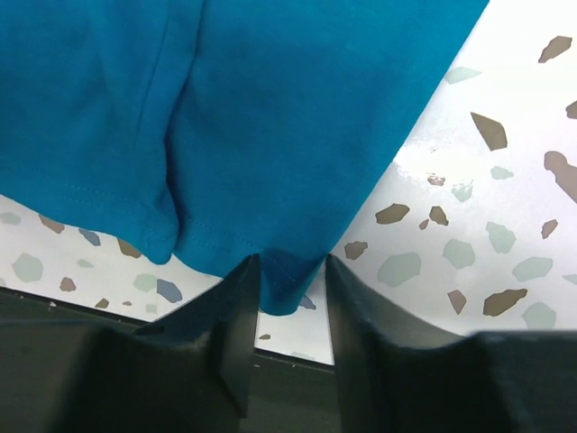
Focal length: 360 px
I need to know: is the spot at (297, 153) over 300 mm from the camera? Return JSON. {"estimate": false}
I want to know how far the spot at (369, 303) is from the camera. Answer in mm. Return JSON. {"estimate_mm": 93}
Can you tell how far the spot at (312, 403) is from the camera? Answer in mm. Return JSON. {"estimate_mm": 200}
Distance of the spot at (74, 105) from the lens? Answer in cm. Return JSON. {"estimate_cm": 13.9}
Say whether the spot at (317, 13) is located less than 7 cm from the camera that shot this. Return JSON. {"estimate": false}
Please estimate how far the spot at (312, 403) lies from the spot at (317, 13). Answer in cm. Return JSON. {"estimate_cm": 19.1}
